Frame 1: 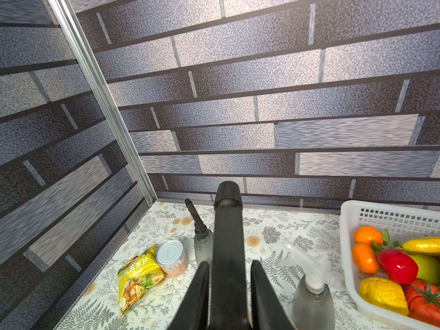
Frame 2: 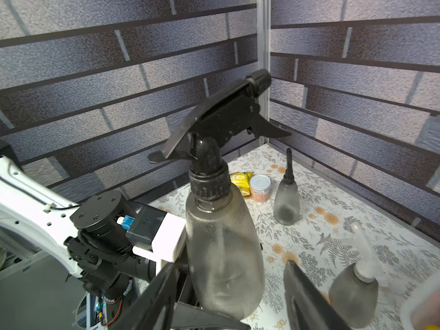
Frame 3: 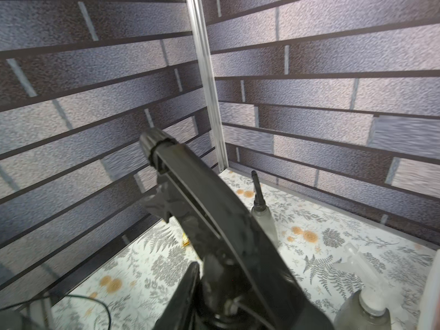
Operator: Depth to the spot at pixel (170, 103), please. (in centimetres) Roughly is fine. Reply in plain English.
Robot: The distance between the lens and the spot at pixel (170, 103) is 68 centimeters.
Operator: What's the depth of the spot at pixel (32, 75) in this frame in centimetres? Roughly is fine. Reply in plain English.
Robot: The camera sees the spot at pixel (32, 75) at a depth of 42 centimeters.
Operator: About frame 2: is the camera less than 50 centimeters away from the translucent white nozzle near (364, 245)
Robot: Yep.
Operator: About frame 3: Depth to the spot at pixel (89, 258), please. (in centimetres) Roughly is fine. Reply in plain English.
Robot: The camera is separated from the spot at pixel (89, 258) by 60 centimeters.
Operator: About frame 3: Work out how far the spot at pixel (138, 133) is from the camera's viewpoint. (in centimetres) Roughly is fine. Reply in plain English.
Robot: Relative to the camera, the spot at pixel (138, 133) sits at a depth of 62 centimeters.
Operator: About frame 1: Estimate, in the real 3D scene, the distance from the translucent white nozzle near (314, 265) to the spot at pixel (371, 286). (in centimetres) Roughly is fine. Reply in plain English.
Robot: The 3D distance between the translucent white nozzle near (314, 265) and the spot at pixel (371, 286) comes to 19 centimeters.
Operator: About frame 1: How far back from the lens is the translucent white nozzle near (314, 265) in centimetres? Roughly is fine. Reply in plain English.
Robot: The depth of the translucent white nozzle near (314, 265) is 28 centimeters.
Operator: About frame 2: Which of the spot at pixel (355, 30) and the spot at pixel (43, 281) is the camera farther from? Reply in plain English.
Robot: As for the spot at pixel (355, 30) and the spot at pixel (43, 281), the farther away is the spot at pixel (43, 281).
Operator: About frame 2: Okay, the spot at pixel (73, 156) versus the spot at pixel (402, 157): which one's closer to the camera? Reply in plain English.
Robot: Of the spot at pixel (73, 156) and the spot at pixel (402, 157), the shallower in depth is the spot at pixel (402, 157).
